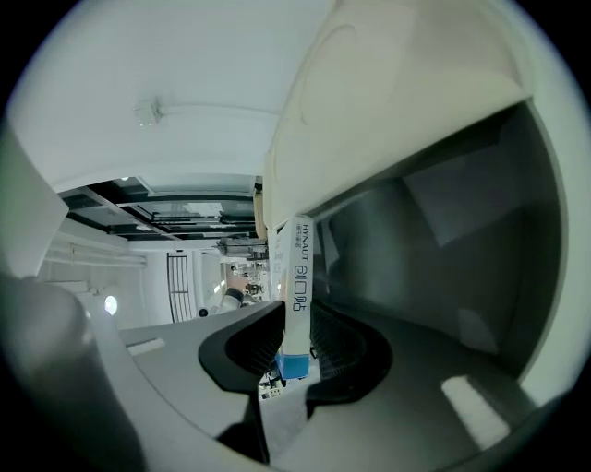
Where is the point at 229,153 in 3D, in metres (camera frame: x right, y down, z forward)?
(-0.309, -0.361, 0.550)

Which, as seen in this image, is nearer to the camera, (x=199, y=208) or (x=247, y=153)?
(x=247, y=153)

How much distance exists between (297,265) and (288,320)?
0.146ft

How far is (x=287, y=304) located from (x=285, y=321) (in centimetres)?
1.4

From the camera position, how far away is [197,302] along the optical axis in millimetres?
3682

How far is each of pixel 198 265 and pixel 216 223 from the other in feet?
9.255

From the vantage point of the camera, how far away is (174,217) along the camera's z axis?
6.156 ft

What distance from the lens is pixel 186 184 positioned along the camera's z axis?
4.039 feet

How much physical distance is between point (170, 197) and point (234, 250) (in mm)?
2008

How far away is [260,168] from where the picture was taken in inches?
26.93

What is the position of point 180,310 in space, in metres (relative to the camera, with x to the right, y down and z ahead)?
(-3.869, 2.599, 3.448)

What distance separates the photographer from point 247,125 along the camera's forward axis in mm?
428

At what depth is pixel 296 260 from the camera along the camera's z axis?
0.354 ft

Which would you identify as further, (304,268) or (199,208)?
(199,208)

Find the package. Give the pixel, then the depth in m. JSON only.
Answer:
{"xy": [295, 286], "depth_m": 0.103}

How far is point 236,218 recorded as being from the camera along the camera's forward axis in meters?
2.266

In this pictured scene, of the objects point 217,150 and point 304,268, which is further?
point 217,150

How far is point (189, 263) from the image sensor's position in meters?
3.785
